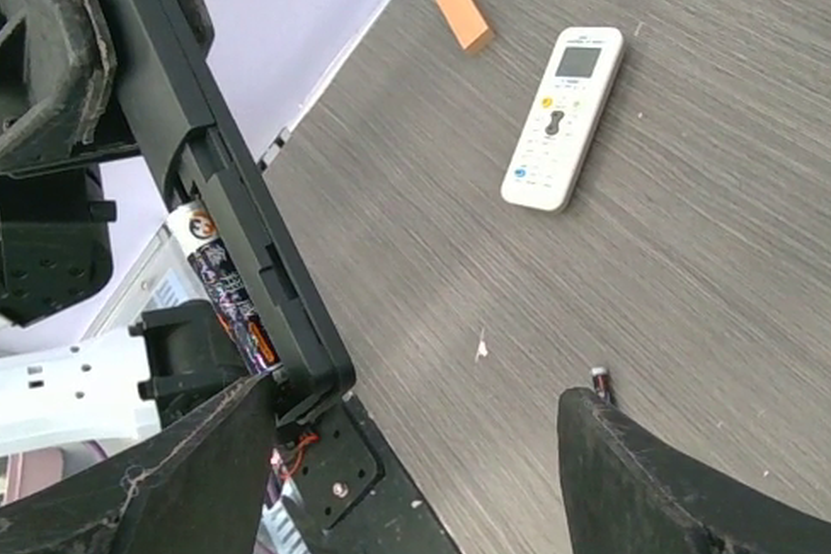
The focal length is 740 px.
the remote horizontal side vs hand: Right.
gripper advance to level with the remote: 33.2 cm.
